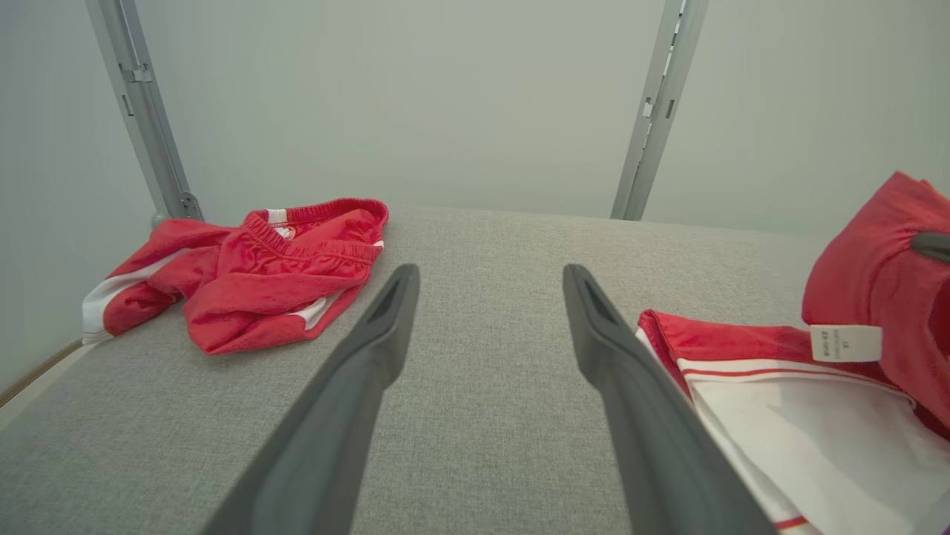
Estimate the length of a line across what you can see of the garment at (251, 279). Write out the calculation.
Physical size ≈ 22.7 cm
Edge pixels: (84, 300), (372, 265)
Size in the image = √((372 - 84)² + (300 - 265)²) = 290 px
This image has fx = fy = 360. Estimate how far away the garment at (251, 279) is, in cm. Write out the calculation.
Distance = focal length · physical size / size in the image = 360 · 22.7 / 290 = 28.2 cm
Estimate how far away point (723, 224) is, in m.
0.832
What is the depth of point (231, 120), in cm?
72.7
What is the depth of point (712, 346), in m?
0.253
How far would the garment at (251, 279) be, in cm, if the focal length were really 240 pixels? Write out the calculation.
Distance = focal length · physical size / size in the image = 240 · 22.7 / 290 = 18.8 cm
